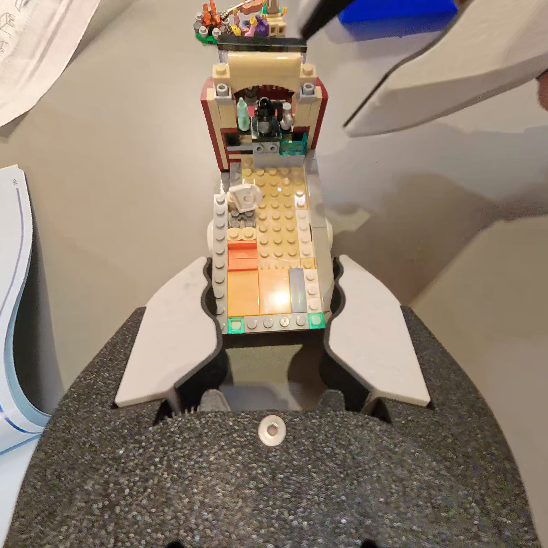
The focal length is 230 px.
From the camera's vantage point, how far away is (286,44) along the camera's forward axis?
10.9cm

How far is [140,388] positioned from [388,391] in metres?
0.07

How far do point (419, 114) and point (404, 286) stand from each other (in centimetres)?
11.2

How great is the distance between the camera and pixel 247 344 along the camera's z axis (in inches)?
5.68

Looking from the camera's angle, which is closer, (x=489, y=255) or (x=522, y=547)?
(x=522, y=547)

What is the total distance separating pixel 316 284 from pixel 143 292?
10.9 cm

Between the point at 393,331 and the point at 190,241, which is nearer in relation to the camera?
the point at 393,331

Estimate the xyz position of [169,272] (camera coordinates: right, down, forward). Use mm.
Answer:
(-69, -1, 152)

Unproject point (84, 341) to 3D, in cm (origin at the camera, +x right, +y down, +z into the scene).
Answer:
(-11.3, 4.0, 13.7)

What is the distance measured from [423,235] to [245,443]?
0.18 m

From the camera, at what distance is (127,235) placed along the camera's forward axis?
156 millimetres

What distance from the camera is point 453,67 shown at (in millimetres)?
68

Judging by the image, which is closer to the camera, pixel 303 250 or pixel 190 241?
pixel 303 250

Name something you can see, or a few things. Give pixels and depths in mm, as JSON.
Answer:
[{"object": "blue box", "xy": [397, 20], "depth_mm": 234}, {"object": "long toy brick model", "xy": [268, 237], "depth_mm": 133}, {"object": "grey bench", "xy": [118, 177], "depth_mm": 166}]

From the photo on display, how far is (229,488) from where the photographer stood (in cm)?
4.2

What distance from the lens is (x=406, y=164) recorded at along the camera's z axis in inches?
7.47

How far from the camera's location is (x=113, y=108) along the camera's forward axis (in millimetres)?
181

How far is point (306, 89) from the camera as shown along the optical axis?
0.356 feet
